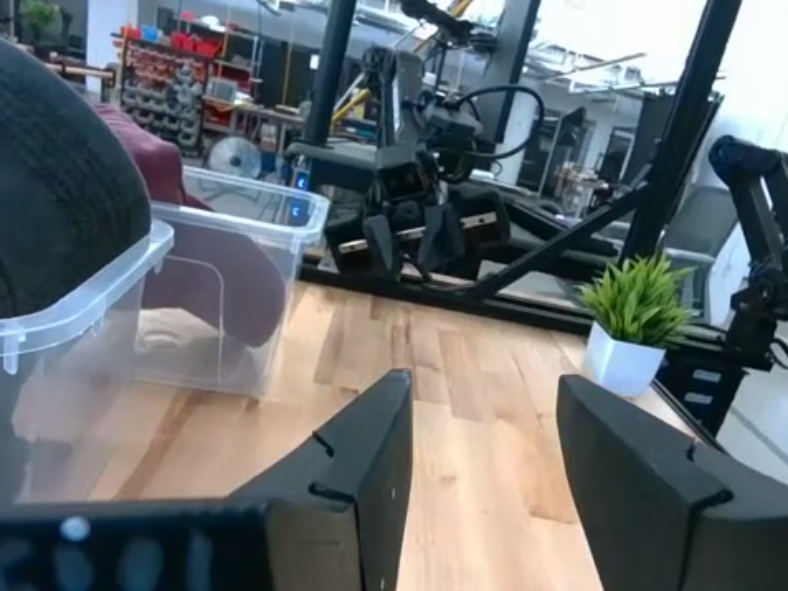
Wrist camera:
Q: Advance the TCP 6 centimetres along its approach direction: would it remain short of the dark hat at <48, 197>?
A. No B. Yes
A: B.
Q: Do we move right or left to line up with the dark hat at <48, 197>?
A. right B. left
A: B.
